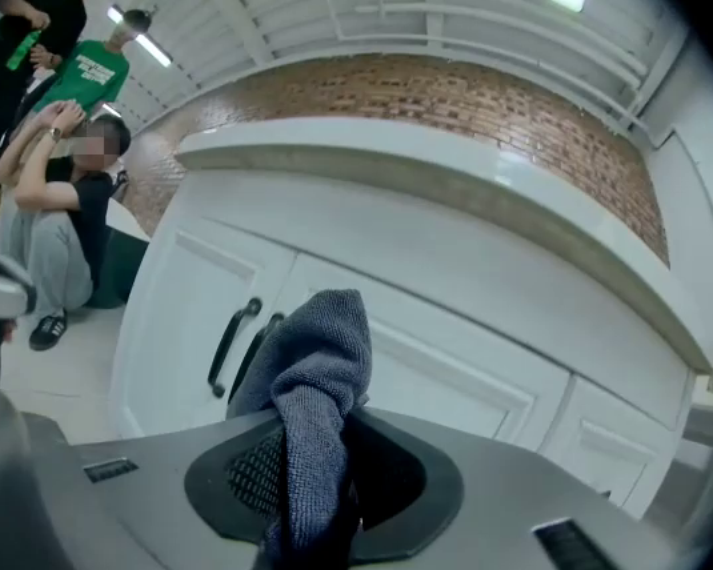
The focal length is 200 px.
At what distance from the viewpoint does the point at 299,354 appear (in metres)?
0.097

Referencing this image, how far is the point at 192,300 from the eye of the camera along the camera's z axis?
22.2 cm

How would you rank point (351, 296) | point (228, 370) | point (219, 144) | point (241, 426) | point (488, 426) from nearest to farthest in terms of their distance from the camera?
point (241, 426), point (351, 296), point (488, 426), point (228, 370), point (219, 144)

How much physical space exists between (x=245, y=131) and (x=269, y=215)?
13.7 centimetres

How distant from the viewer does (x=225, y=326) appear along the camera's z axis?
0.202m

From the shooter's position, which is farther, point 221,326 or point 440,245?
point 221,326

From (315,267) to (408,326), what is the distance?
0.343 ft

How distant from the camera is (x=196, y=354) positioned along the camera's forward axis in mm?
201

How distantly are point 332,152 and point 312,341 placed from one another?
0.616 ft

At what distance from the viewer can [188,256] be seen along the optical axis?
0.243 m

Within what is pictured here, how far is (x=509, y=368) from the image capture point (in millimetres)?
142

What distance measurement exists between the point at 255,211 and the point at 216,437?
249mm

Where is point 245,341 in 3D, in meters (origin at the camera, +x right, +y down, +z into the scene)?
(-0.118, 0.060, 0.189)

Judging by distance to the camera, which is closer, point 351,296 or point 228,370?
point 351,296

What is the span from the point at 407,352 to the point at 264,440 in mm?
129

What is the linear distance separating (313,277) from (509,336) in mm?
184

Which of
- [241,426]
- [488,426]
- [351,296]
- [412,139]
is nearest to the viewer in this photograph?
[241,426]

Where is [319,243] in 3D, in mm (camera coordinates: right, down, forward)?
(-37, -43, 201)

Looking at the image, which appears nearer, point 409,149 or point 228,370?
point 409,149

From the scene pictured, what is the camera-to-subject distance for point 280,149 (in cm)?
20.3

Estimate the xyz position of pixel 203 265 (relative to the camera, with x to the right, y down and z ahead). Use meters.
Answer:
(-0.210, -0.031, 0.231)

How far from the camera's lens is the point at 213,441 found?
0.154ft

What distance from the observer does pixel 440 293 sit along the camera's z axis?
0.553ft
